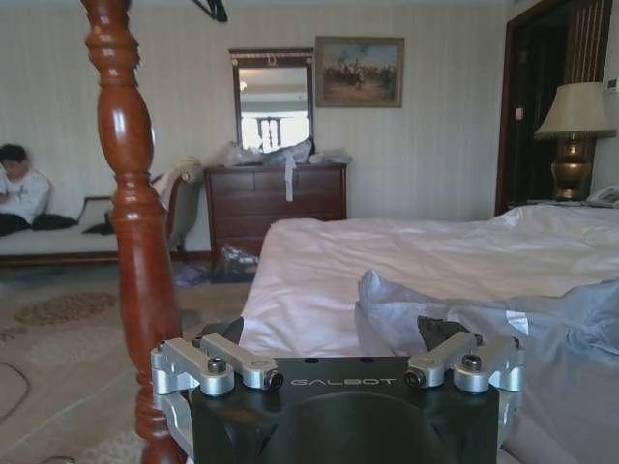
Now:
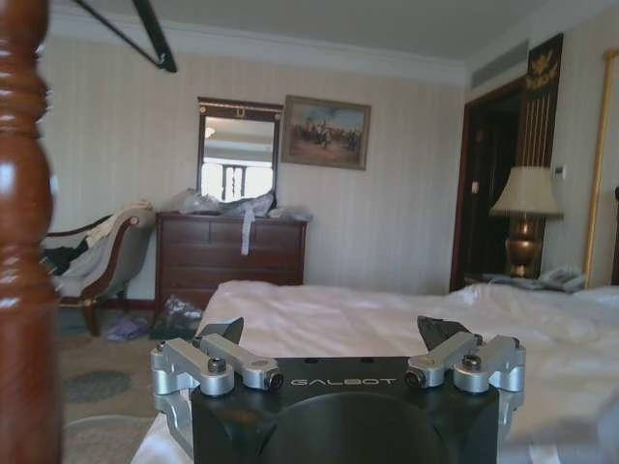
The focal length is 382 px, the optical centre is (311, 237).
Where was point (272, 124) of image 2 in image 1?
[304, 69]
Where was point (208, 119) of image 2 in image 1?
[241, 71]
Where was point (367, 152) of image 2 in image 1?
[402, 88]
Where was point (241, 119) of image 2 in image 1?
[273, 67]
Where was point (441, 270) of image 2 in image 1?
[485, 199]
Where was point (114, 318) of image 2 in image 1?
[177, 268]
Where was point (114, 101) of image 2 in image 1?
[151, 64]
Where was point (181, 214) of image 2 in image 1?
[226, 167]
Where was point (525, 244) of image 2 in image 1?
[573, 165]
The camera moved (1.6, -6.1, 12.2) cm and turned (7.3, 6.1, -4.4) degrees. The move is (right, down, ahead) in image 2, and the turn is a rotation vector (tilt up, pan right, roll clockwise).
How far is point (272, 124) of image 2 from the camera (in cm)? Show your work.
Same point in image 1: (304, 69)
Lens distortion: small
Without the rotation = (304, 69) rotated by (-7.3, -6.1, 4.4) degrees = (275, 122)
Shift in x = 275 - 272 = 3 px, too small to triangulate
Estimated depth: about 346.2 cm
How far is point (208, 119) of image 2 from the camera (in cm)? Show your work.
Same point in image 1: (241, 71)
Lens distortion: small
Without the rotation = (241, 71) rotated by (-7.3, -6.1, 4.4) degrees = (213, 117)
Shift in x = 213 - 208 = 5 px, too small to triangulate
Estimated depth: about 336.8 cm
